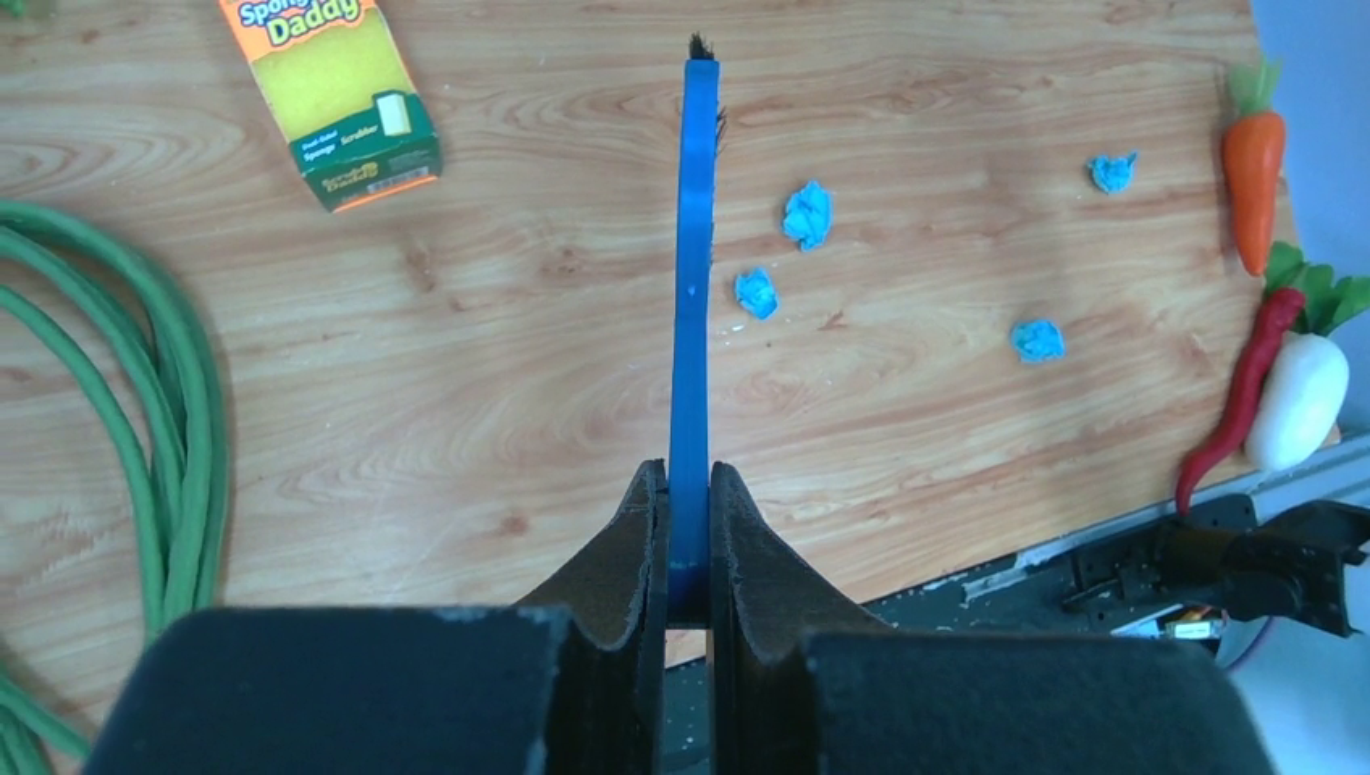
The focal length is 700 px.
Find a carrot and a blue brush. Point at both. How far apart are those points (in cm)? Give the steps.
Carrot: at (1252, 138), depth ≈ 60.6 cm
Blue brush: at (701, 117), depth ≈ 17.2 cm
Gap in the image plane ≈ 51.1 cm
Depth gap = 60.6 - 17.2 = 43.4 cm
Straight-line distance = √(gap in the image plane² + depth gap²) = √(51.1² + 43.4²) = 67.0 cm
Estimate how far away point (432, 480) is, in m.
0.424
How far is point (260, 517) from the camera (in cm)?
39.6
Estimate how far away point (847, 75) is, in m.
0.525
